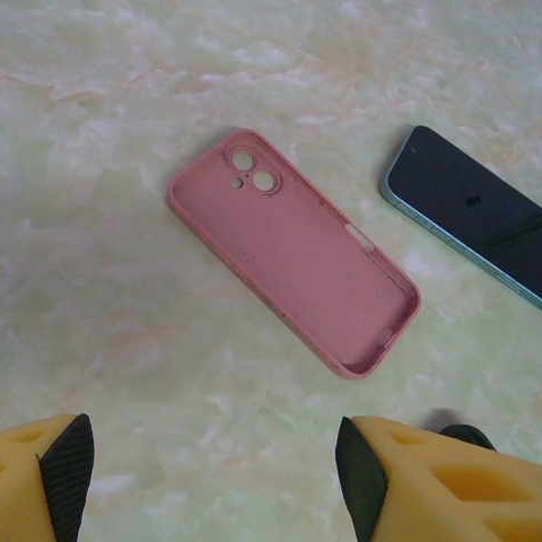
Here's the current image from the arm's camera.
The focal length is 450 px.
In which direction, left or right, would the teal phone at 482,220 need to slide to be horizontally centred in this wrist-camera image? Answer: left
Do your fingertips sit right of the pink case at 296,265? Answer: no
